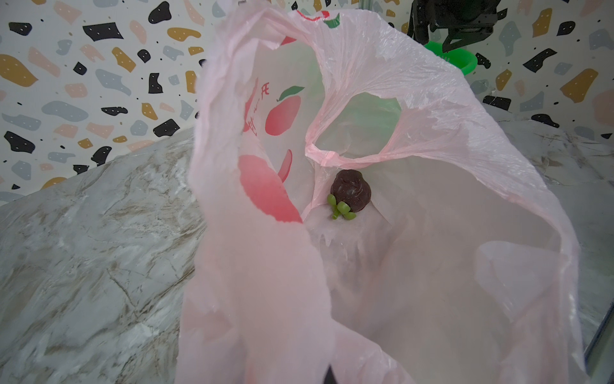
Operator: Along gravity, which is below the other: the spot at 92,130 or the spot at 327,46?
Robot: The spot at 92,130
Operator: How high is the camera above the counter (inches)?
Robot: 10.9 in
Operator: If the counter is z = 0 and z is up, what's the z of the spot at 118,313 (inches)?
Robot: 0.0 in
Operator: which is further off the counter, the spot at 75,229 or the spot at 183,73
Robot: The spot at 183,73
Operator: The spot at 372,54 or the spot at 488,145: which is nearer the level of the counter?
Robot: The spot at 488,145
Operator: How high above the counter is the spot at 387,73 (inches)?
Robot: 7.8 in
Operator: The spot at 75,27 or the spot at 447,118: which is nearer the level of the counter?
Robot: The spot at 447,118
